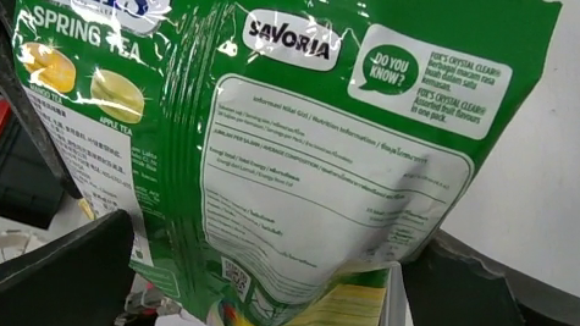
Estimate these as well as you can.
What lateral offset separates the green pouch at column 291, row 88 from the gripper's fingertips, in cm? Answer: right by 0.8
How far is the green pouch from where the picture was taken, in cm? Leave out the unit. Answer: 10.0
